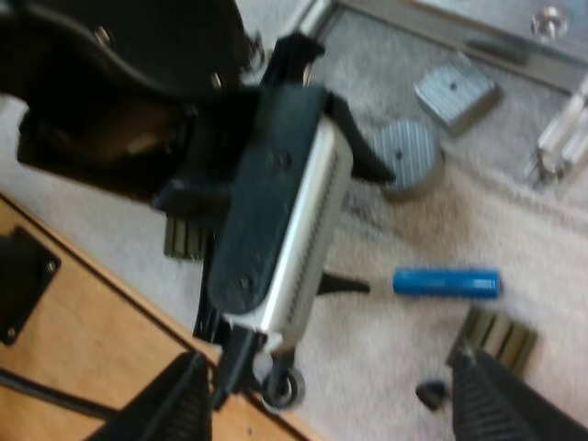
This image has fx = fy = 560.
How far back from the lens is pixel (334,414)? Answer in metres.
0.375 metres.
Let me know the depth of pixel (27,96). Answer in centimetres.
16.8 centimetres.
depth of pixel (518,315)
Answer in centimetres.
34.4 centimetres.
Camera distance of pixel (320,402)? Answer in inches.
15.0 inches.
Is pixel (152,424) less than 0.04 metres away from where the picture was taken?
No.
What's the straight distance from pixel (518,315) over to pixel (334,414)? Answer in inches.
5.3 inches.
